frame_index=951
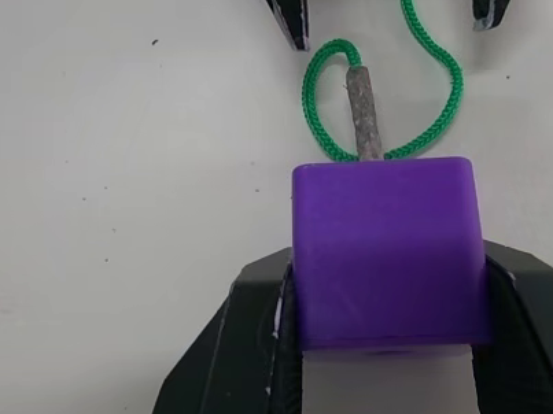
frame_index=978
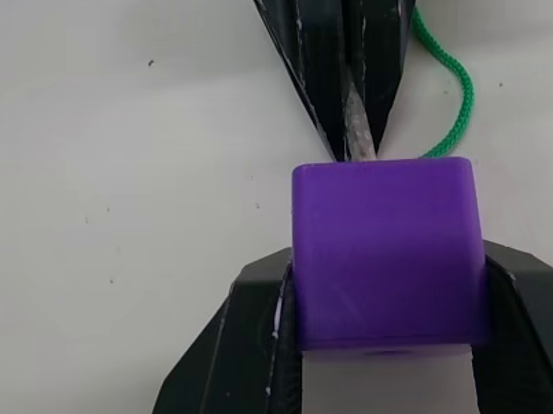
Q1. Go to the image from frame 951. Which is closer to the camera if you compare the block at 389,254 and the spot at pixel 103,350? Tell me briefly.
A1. Looks like the block at 389,254.

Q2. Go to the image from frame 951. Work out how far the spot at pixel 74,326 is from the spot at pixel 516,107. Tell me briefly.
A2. About 10.3 cm apart.

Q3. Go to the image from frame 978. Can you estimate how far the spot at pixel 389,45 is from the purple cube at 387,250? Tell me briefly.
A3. About 4.3 cm, straight-line.

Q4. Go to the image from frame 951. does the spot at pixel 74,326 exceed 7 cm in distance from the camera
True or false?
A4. True.

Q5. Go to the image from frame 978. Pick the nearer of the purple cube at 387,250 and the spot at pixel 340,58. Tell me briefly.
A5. That would be the purple cube at 387,250.

